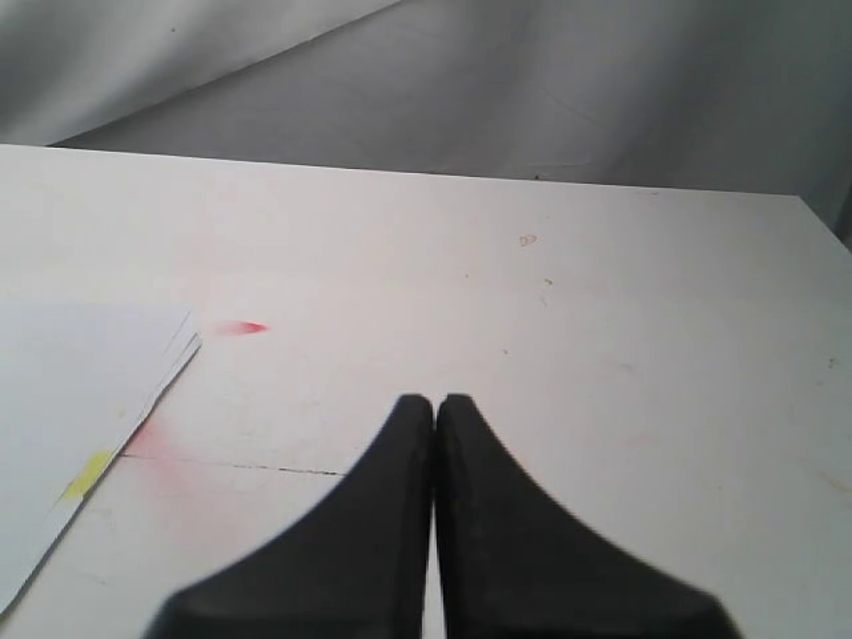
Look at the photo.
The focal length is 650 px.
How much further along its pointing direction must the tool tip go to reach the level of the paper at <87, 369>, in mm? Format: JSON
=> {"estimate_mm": 256}
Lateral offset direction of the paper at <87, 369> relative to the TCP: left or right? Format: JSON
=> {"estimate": "left"}
